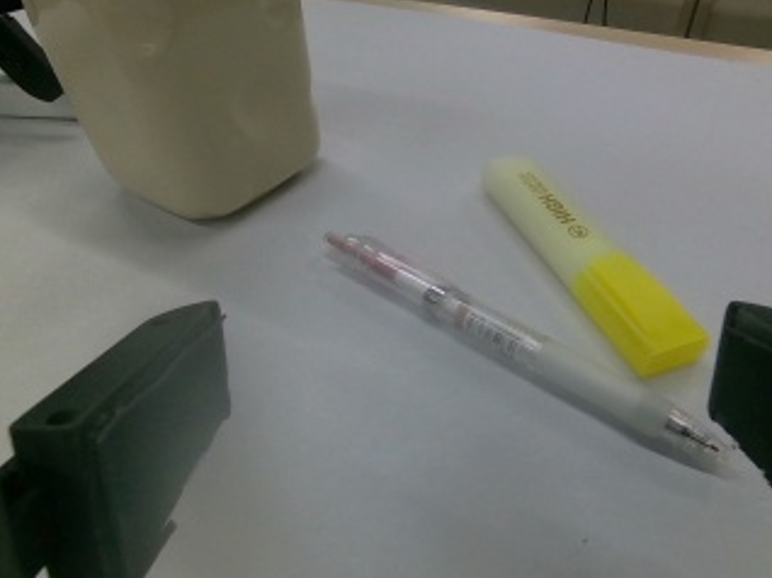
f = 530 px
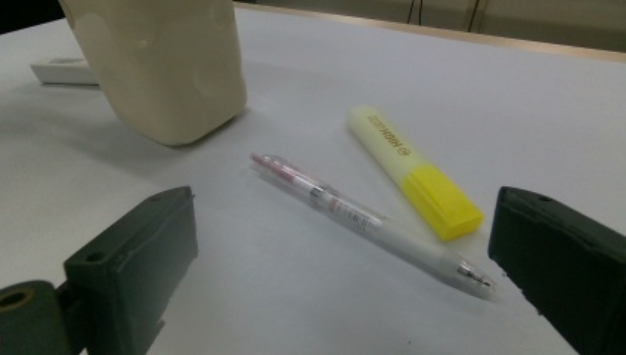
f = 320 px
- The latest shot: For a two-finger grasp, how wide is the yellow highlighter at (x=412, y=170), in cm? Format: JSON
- {"value_cm": 2.3}
